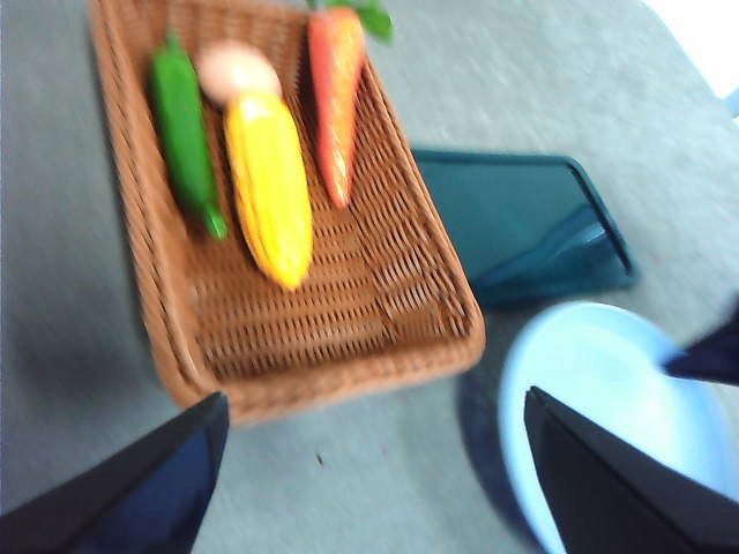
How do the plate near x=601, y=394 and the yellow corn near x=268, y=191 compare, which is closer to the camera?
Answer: The yellow corn.
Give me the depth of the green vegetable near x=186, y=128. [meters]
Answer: About 0.336 meters.
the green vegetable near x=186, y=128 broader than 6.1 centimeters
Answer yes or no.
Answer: No.
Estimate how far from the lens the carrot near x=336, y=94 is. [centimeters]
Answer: About 38.9 centimeters.
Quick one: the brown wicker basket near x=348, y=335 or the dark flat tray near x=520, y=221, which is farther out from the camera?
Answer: The dark flat tray.
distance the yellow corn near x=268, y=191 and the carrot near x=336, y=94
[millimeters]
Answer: About 113 millimeters.
